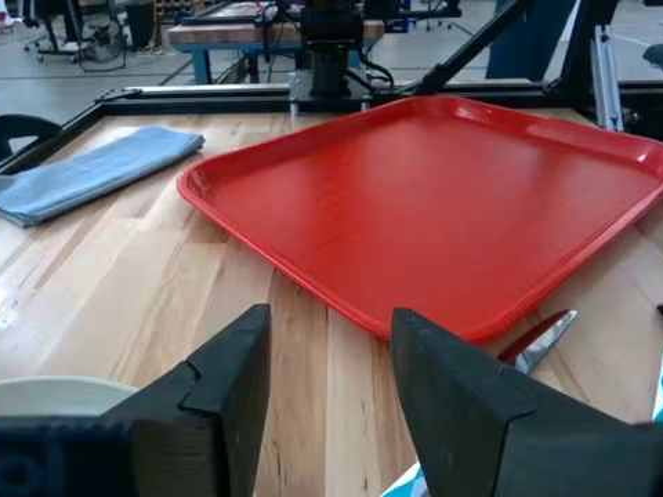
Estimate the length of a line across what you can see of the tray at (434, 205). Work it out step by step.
Actual size ≈ 36.6 cm
Edges: (205, 214), (632, 221)
Size in pixels = √((632 - 205)² + (221 - 214)²) = 427 px
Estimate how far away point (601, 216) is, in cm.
41.3
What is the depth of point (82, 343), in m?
0.307
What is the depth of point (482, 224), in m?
0.411
